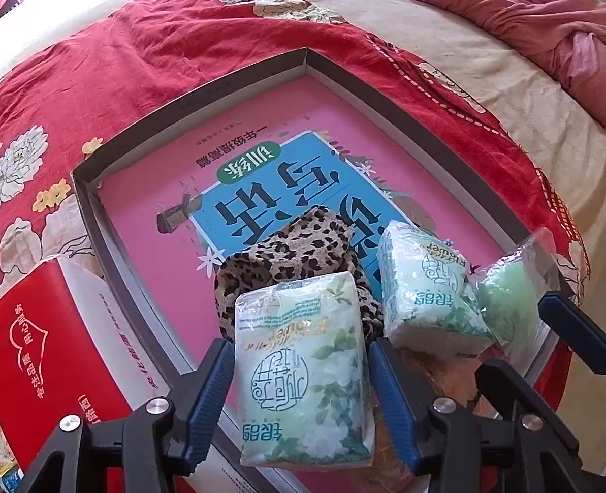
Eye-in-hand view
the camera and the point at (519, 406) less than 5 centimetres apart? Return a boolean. false
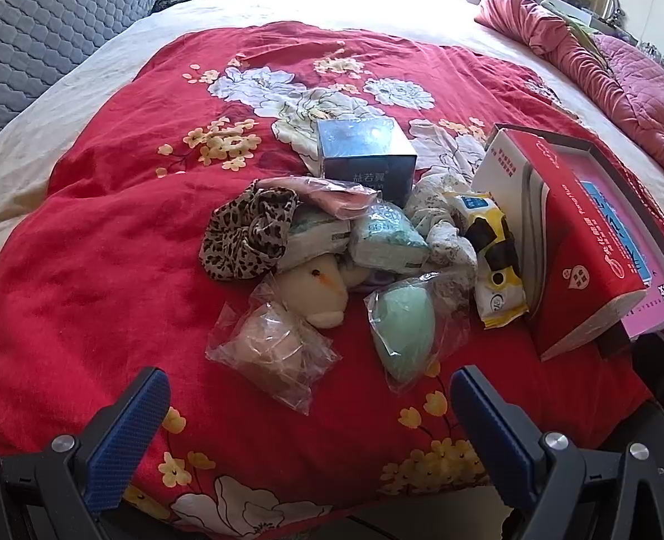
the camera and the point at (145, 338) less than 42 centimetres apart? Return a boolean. true
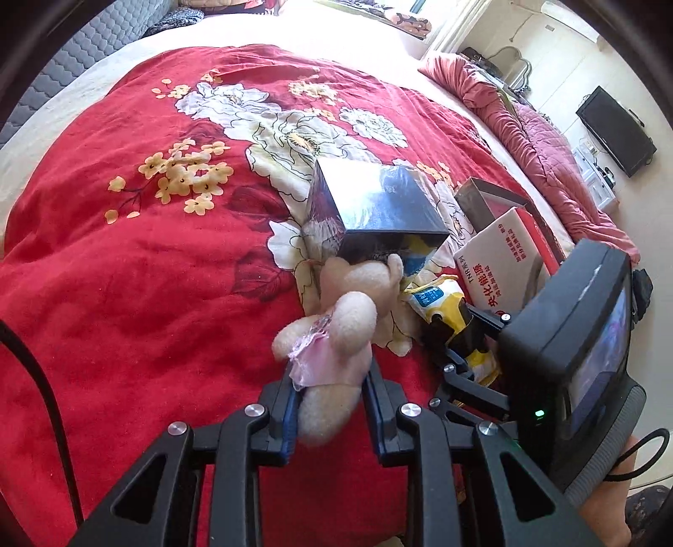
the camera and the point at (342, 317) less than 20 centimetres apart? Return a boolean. true
